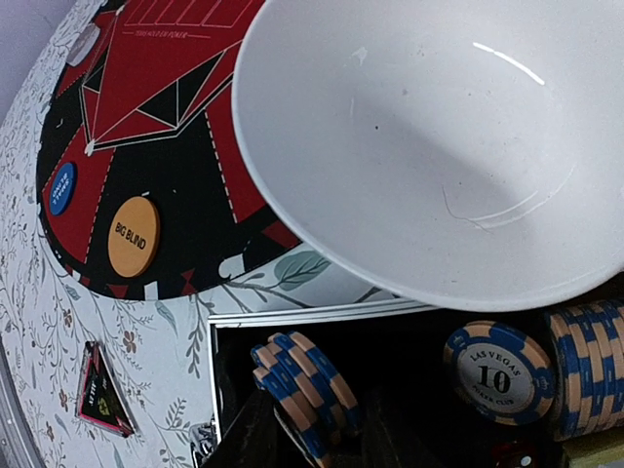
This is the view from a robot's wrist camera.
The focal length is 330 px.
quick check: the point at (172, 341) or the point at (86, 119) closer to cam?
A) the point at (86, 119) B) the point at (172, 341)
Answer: B
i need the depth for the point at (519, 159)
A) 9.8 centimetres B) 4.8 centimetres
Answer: A
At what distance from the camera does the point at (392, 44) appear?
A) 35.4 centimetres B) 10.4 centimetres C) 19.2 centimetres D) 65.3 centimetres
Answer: B
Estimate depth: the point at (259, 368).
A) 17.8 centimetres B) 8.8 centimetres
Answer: B
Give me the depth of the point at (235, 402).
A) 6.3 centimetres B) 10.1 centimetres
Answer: B
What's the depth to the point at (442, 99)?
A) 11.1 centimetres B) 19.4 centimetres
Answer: A
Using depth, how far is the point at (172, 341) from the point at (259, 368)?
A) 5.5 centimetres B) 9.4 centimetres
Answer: B
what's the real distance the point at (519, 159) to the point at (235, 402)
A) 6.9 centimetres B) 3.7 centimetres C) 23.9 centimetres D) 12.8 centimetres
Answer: D
